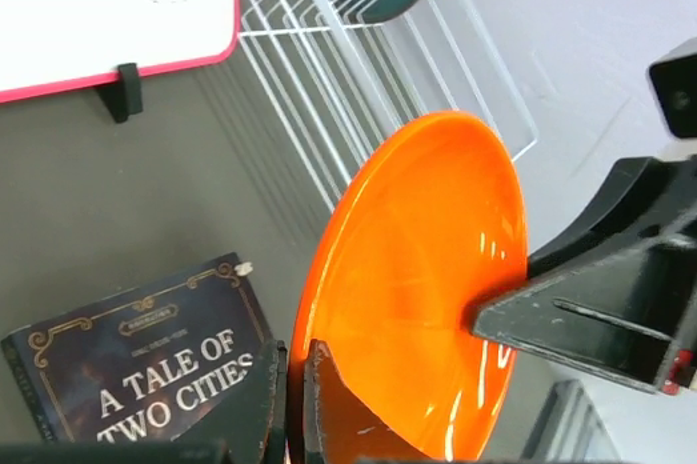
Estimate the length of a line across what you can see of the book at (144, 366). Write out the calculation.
Physical size: about 14.7 cm
Edges: (30, 407), (266, 323)
Size in the image = sqrt((266 - 30)^2 + (407 - 323)^2) = 251 px
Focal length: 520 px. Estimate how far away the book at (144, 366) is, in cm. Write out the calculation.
Depth = focal length * physical size / size in the image = 520 * 14.7 / 251 = 30.5 cm
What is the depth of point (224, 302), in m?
0.33
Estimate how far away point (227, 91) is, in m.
0.43
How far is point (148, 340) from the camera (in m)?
0.29
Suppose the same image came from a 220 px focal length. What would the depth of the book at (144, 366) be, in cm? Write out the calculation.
Depth = focal length * physical size / size in the image = 220 * 14.7 / 251 = 12.9 cm
